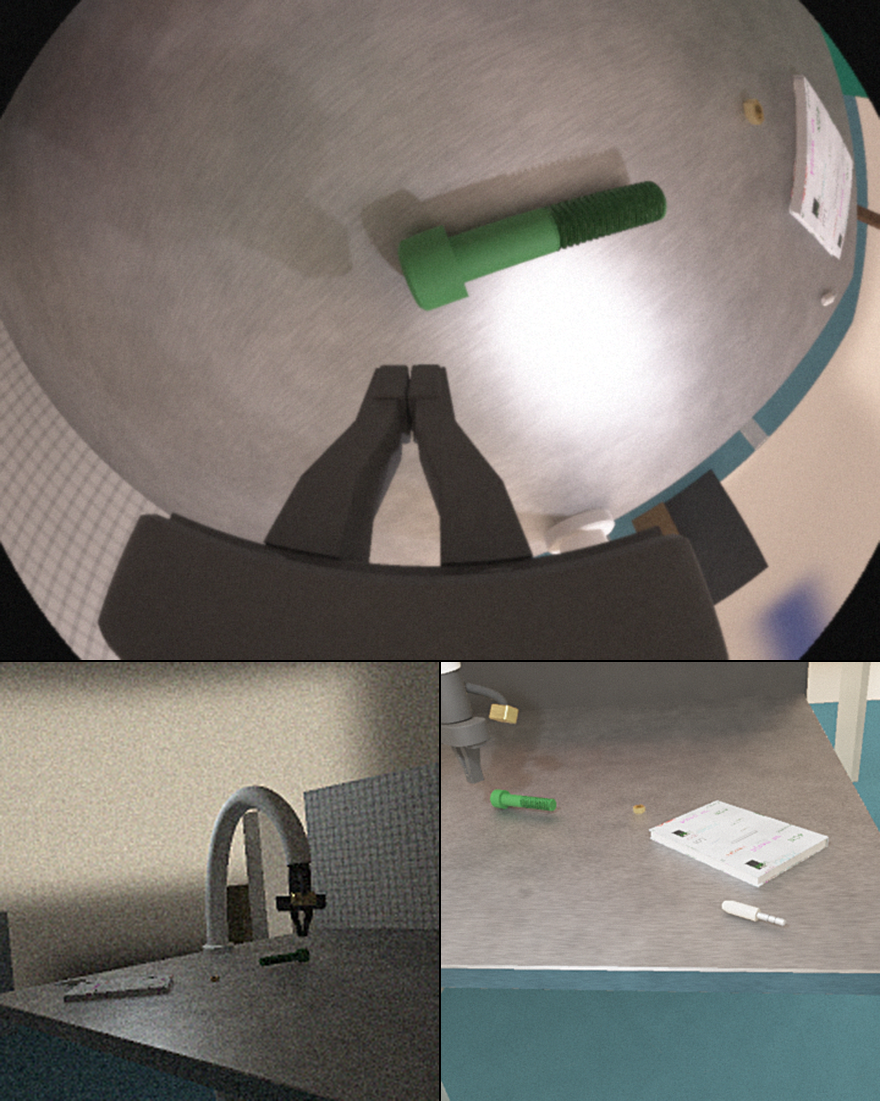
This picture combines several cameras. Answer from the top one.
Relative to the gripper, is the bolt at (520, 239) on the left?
nope
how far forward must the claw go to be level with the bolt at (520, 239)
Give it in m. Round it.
about 0.03m
